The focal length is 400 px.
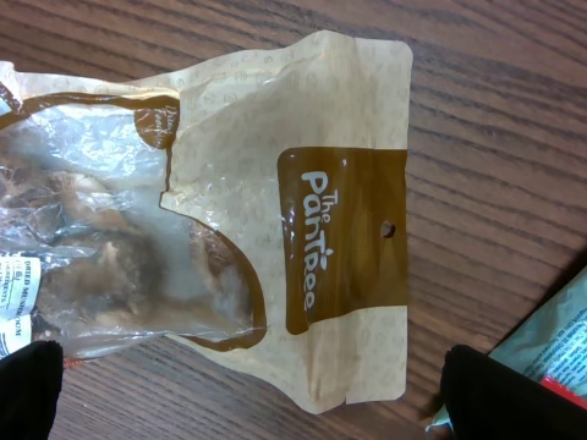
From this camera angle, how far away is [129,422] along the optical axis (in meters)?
0.191

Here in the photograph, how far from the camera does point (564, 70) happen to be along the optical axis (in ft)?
0.574

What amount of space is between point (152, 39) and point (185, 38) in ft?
0.047

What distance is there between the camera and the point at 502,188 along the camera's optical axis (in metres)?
0.181

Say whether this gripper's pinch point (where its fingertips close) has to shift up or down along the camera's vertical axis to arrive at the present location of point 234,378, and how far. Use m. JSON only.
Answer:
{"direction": "down", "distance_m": 0.042}

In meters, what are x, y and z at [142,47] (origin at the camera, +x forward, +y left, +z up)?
(0.165, 0.065, 0.075)

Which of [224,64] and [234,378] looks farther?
[234,378]

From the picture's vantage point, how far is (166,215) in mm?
155

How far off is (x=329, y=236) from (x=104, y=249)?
0.300ft

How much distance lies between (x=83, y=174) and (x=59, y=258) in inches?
1.40

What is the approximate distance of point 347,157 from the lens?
0.509 feet

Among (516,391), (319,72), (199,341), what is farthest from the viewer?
(199,341)

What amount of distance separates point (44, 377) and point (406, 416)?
0.167m

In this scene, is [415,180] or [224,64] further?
[415,180]

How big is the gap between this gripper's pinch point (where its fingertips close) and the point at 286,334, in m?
0.061

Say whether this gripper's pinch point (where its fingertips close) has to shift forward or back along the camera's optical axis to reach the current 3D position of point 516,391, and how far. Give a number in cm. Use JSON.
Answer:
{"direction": "back", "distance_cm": 2.1}

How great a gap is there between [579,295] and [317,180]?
119 millimetres

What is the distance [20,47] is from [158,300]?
12.7 centimetres

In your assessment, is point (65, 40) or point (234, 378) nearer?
point (65, 40)

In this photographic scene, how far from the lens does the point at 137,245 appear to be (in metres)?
0.158

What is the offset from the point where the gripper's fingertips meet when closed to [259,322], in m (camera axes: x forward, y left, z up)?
(0.059, 0.004, -0.005)

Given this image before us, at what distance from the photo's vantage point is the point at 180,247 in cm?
15.5

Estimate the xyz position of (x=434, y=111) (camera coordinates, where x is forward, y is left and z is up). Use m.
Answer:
(0.175, -0.060, 0.046)

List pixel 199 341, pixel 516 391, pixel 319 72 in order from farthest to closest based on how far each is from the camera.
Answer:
pixel 199 341
pixel 319 72
pixel 516 391

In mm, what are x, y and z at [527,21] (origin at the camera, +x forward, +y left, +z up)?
(171, -96, 82)

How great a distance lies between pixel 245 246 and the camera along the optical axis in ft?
0.486

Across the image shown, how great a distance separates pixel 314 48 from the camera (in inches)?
5.91
